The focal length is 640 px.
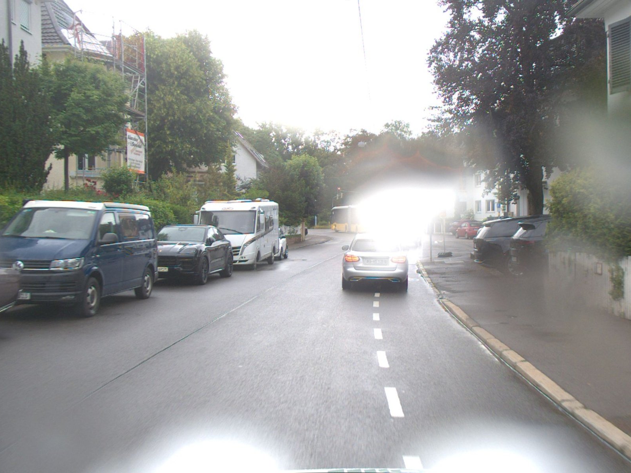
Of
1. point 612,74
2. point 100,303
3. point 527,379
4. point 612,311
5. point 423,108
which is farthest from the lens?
point 423,108

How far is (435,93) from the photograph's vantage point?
72.4 feet

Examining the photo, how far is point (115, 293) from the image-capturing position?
12469 millimetres

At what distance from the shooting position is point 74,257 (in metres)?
10.9

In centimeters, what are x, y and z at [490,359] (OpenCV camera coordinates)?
(221, 148, 796)

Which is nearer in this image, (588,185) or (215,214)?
(588,185)

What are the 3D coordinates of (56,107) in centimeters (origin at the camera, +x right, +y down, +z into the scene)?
(-802, -382, 2015)

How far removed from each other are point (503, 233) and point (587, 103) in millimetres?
4991

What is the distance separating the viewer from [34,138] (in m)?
18.3

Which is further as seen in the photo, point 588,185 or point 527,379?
point 588,185

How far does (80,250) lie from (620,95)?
39.0ft

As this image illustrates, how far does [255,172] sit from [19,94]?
44815 mm

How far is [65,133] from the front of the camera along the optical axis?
21339mm

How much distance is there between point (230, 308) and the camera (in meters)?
12.8

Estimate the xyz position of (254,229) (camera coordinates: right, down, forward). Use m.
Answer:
(-2.54, -0.30, 26.98)

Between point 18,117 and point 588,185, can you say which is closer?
point 588,185

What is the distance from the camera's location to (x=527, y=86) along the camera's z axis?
20632mm

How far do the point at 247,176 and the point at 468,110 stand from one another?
4320 cm

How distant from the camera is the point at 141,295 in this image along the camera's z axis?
562 inches

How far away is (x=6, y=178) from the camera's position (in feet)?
60.4

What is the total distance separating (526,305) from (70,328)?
833cm

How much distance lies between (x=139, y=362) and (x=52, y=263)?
410 cm

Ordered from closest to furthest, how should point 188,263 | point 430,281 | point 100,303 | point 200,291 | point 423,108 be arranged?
point 100,303, point 200,291, point 188,263, point 430,281, point 423,108
